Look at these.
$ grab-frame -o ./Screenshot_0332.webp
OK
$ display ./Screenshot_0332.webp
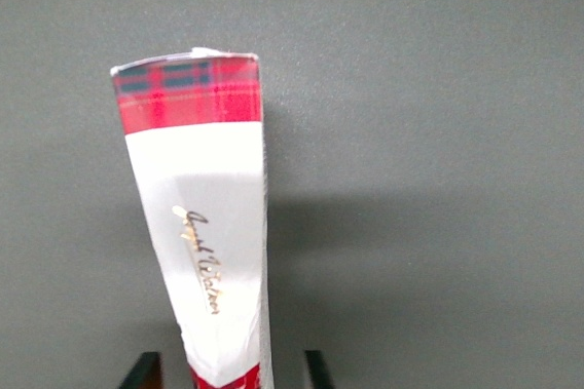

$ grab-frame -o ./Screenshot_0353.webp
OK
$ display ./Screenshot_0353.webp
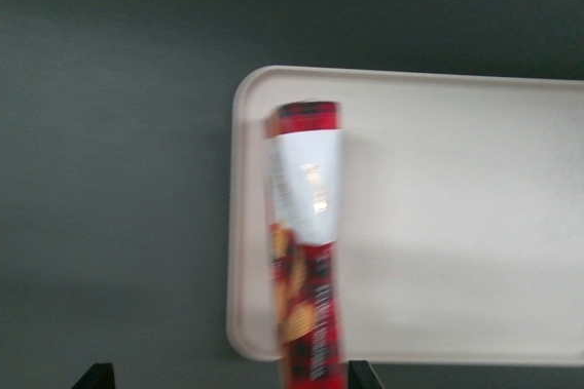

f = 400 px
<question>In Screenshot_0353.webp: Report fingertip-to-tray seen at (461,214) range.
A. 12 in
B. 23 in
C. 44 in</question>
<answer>A. 12 in</answer>
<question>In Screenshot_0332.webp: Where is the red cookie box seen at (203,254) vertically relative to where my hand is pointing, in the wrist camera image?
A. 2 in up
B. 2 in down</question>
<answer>A. 2 in up</answer>
